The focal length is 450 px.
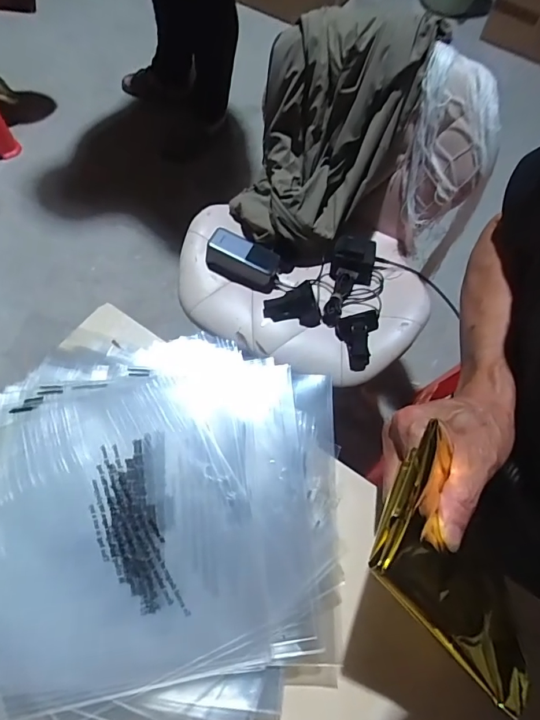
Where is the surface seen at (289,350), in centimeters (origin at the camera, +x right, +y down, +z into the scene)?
(3.6, -1.7, 80.2)

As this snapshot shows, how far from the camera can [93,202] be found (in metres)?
1.42

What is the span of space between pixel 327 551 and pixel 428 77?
74.4 cm

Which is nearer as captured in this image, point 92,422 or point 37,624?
point 37,624

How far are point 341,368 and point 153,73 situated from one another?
1.50 metres

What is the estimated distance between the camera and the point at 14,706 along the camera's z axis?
0.864 feet

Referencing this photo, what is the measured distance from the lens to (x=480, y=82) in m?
0.70

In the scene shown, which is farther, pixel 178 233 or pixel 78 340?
pixel 178 233

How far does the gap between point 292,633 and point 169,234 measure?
1.39 metres

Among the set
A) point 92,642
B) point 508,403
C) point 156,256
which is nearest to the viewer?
point 92,642

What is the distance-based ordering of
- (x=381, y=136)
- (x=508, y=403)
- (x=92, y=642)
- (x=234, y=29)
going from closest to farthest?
1. (x=92, y=642)
2. (x=508, y=403)
3. (x=381, y=136)
4. (x=234, y=29)

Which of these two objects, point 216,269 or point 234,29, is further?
point 234,29

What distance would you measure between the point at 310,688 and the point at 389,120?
801 millimetres

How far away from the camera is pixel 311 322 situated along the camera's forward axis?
0.81 metres

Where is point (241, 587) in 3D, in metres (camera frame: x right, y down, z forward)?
(-0.019, 0.154, 0.303)

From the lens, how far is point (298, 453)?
343 millimetres

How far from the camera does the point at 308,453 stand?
34.5cm

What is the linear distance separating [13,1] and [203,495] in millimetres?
1696

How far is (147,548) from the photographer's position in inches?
12.12

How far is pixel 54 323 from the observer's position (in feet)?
4.42

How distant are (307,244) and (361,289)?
0.433ft

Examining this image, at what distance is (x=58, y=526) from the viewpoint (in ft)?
1.03

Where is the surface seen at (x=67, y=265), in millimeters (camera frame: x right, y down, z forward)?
(-627, -293, 1390)
